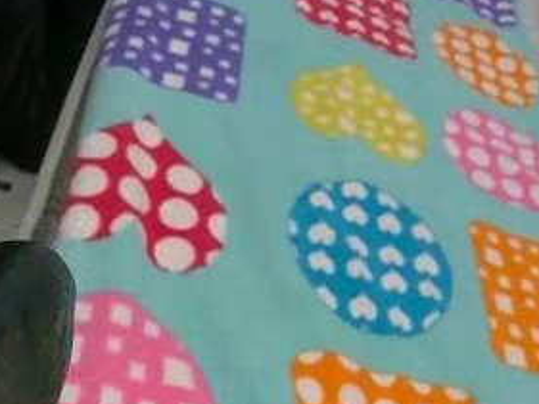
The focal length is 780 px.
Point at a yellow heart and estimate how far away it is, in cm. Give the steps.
Location: (344, 100)
Edge pixels: (313, 72), (402, 161)
Span in pixels = sqrt((402 - 313)^2 + (161 - 72)^2) = 126 px
Real span ≈ 11.2 cm
Depth = focal length * real span / span in pixels = 780 * 11.2 / 126 = 69.3 cm
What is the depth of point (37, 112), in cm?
91.3
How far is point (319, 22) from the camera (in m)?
0.742
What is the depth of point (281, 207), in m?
0.551
